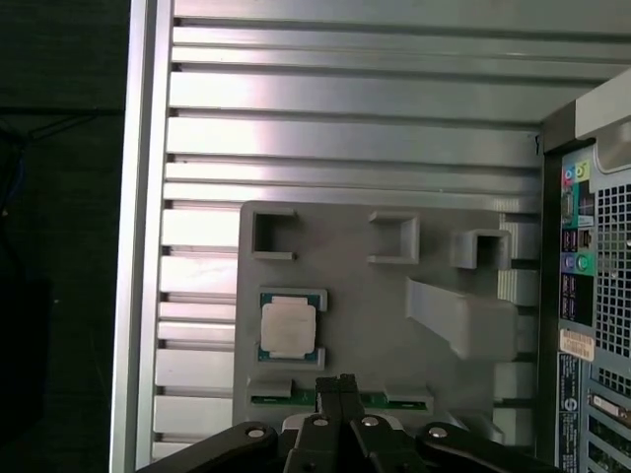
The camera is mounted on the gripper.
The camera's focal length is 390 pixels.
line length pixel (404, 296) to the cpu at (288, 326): 4 in
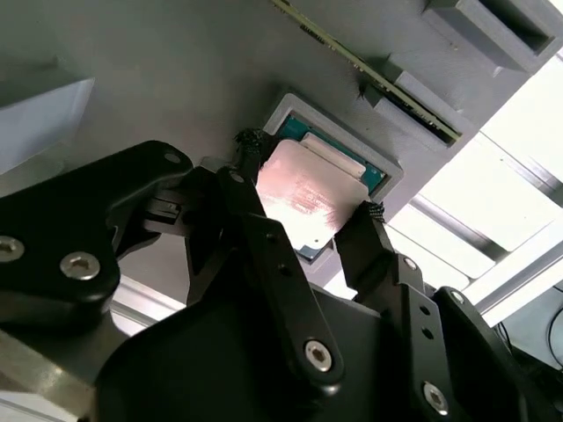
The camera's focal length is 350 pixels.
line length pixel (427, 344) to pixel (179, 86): 5 in
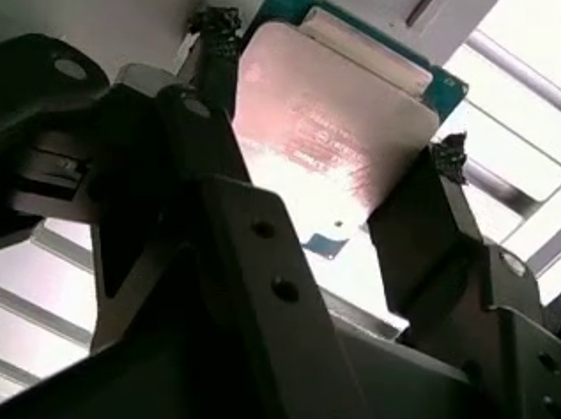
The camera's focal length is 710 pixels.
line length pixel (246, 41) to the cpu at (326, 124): 1 in
